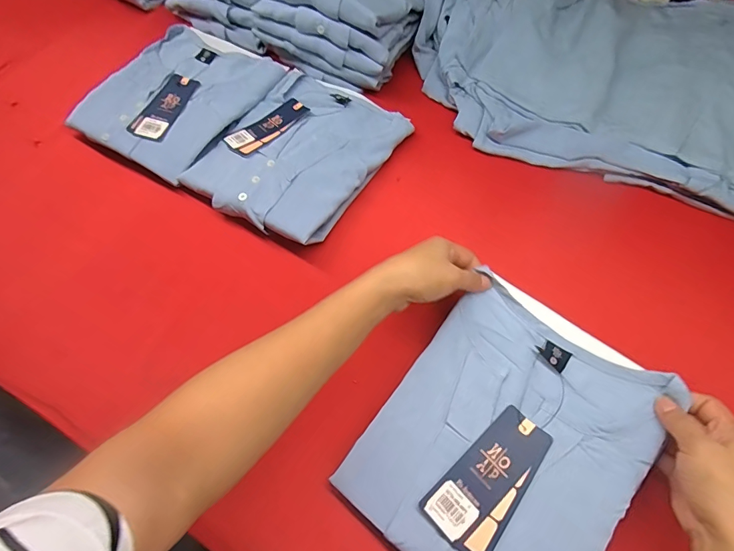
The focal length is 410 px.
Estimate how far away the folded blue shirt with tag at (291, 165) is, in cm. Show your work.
Endpoints: (179, 181), (412, 127)
Real span ≈ 32.1 cm
Span in pixels = √((412 - 179)² + (181 - 127)²) = 239 px
Depth = focal length × real span / span in pixels = 410 × 32.1 / 239 = 55.1 cm
